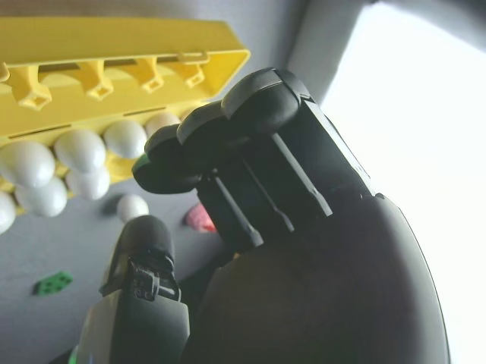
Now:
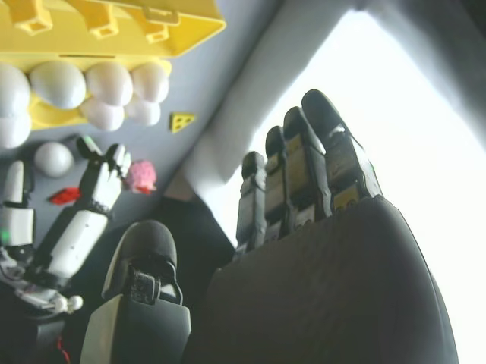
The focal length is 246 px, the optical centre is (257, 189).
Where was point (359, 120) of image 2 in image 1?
[408, 106]
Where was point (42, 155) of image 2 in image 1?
[123, 206]
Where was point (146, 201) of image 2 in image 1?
[216, 240]
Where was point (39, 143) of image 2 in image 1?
[119, 196]
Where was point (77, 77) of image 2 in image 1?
[139, 131]
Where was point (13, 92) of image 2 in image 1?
[92, 152]
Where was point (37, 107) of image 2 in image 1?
[113, 163]
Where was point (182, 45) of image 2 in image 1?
[217, 83]
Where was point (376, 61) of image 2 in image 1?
[408, 41]
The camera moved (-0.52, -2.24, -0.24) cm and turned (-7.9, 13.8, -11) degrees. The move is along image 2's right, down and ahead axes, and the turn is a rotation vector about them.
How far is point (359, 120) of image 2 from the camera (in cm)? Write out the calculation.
Same point in image 1: (408, 106)
Lens distortion: small
With the camera's turn undone = (408, 106) rotated by (7.9, -13.8, 11) degrees = (355, 102)
Disparity in y = 102 - 120 = -18 px
Pixels from centre = 102 - 189 = -87 px
Depth = (focal length * move down - pixels from centre * move ahead) / disparity = (246 * (-2.24) - (-87) * (-0.24)) / (-18) = (-551.04 - 20.88) / (-18) = -571.92 / (-18) = 31.8 cm
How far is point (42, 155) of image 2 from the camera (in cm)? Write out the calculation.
Same point in image 1: (123, 206)
Lens distortion: small
With the camera's turn undone = (123, 206) rotated by (7.9, -13.8, 11) degrees = (34, 135)
Disparity in y = 135 - 155 = -20 px
Pixels from centre = 135 - 189 = -54 px
Depth = (focal length * move down - pixels from centre * move ahead) / disparity = (246 * (-2.24) - (-54) * (-0.24)) / (-20) = (-551.04 - 12.96) / (-20) = -564 / (-20) = 28.2 cm
